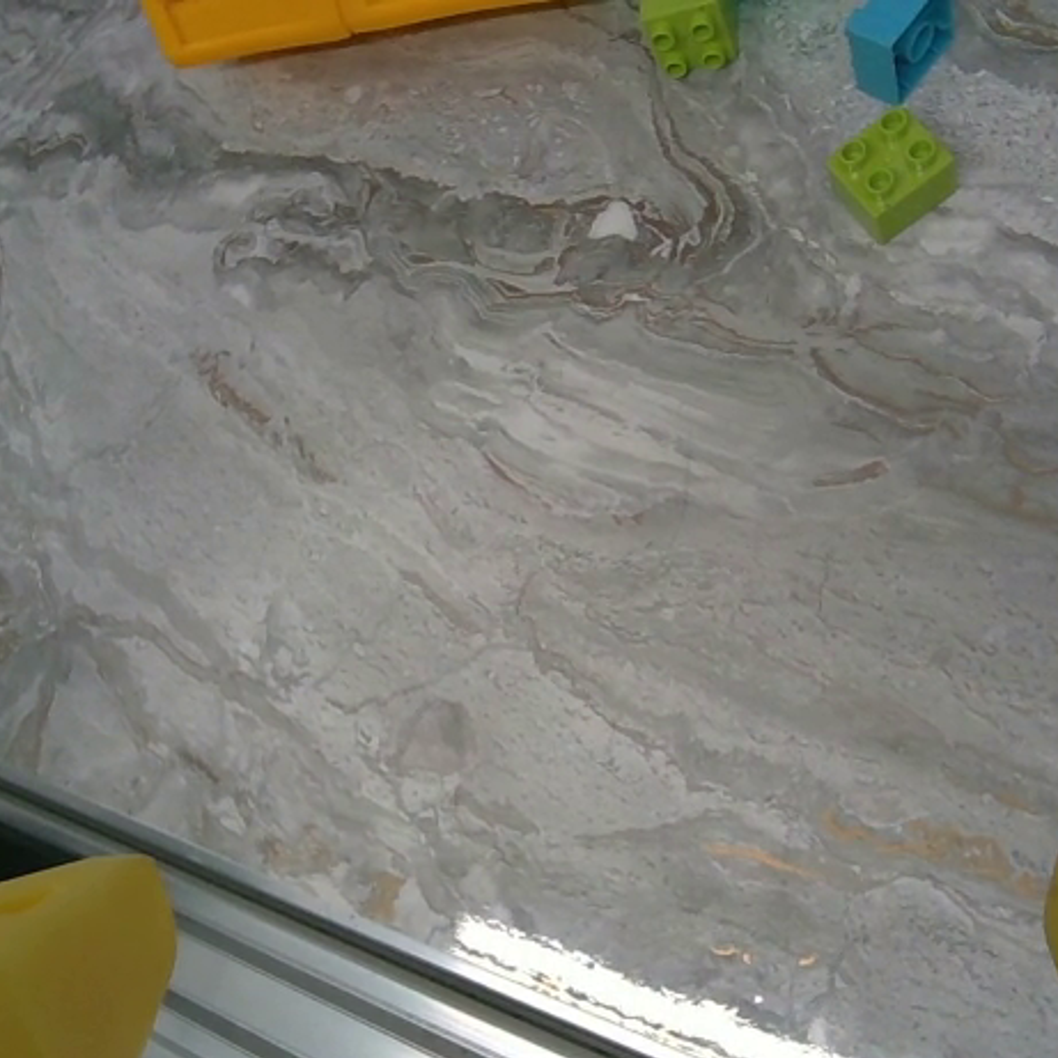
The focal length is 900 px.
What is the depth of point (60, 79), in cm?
55.6
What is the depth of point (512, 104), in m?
0.40
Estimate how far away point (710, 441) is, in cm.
32.9
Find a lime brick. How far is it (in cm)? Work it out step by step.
Location: (896, 173)
Opposite edges: (863, 132), (924, 213)
Apparent size = √((924 - 863)² + (213 - 132)²) = 101 px
Physical size ≈ 3.5 cm
Distance = focal length × physical size / apparent size = 900 × 3.5 / 101 = 31.2 cm
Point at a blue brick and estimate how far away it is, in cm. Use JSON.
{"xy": [896, 35], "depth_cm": 30.1}
